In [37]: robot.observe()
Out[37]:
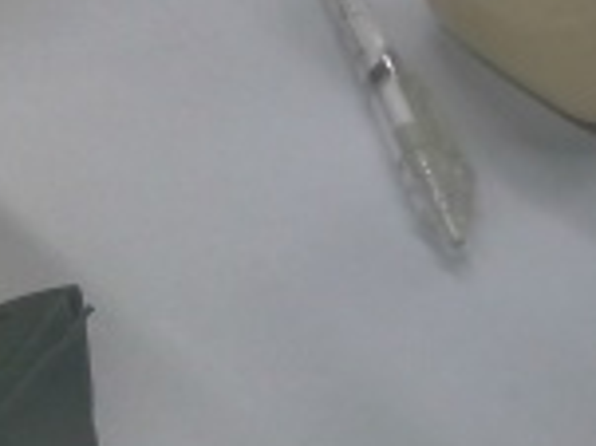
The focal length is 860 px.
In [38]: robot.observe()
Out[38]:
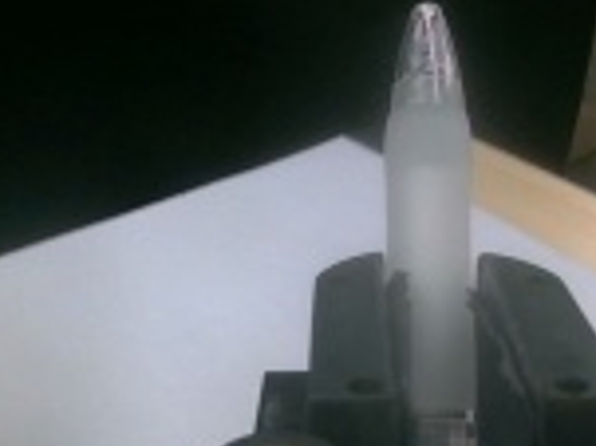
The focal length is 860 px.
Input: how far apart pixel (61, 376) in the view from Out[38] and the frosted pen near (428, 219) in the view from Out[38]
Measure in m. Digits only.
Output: 0.326
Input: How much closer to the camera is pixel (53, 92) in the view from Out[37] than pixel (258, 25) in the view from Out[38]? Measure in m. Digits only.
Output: 1.003
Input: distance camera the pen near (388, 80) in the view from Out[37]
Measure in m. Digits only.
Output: 0.220
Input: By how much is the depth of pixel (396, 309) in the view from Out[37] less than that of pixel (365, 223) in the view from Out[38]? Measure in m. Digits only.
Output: 0.306
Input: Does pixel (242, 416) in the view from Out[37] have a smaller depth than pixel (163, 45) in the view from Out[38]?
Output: Yes
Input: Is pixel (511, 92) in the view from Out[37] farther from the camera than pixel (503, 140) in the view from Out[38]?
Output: No
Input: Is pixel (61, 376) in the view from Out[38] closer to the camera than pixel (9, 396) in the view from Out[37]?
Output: No
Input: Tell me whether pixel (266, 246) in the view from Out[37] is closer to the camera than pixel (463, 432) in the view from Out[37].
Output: No
